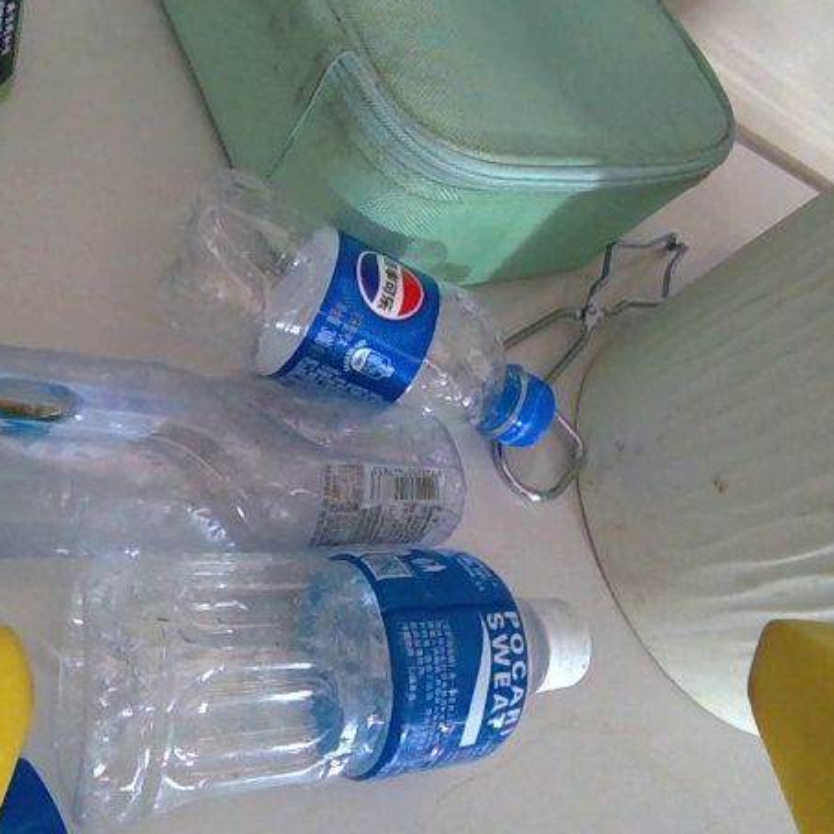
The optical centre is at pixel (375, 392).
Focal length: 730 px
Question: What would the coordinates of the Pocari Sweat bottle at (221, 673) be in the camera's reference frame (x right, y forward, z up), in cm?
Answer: (-3.6, 16.9, -6.6)

